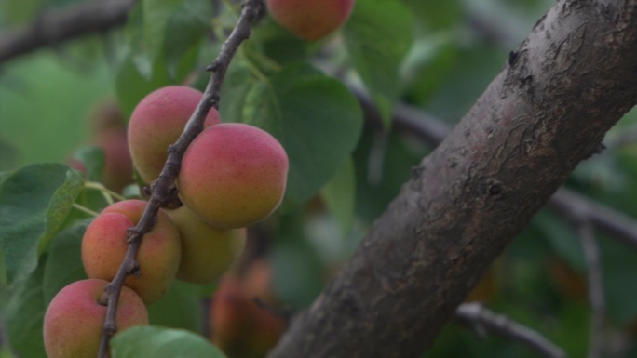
The actual distance between the green leaf at pixel <305, 124> and the apricot at pixel <233, 175> is close to 125 millimeters.
From the viewpoint of this photo, the point at <169, 132> is 526 millimeters away.
The distance between the camera and the green leaf at pixel <305, 124> comes out to 607 millimeters.
The estimated distance from the point at <169, 132> to the green unripe apricot at pixel <205, 247> is 49 millimeters.
The Euclidean distance from the point at <352, 30> to the point at <407, 243> measures 138 millimeters.
Comparing the point at <109, 258> and the point at <407, 243>, the more distant object is the point at <407, 243>.
Measured from the camera, the green unripe apricot at pixel <205, 247> is 527 millimeters away.
